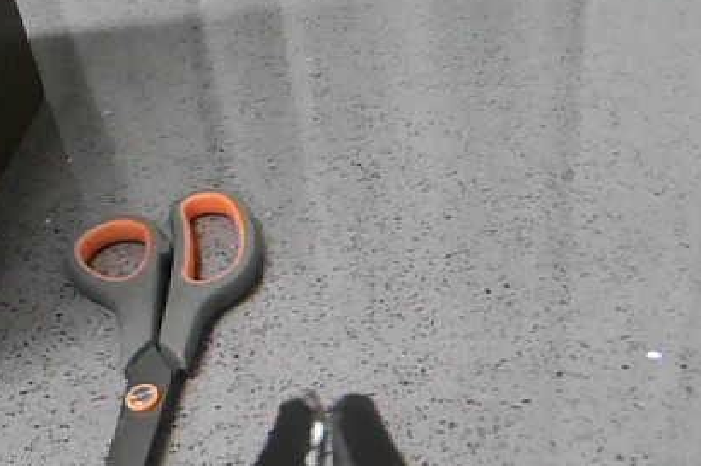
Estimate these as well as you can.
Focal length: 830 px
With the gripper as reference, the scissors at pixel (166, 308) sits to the left.
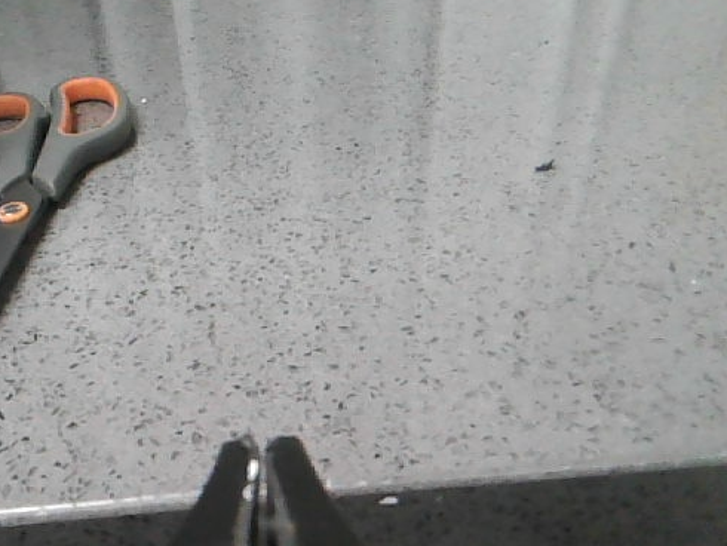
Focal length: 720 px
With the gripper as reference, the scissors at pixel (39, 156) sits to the left.
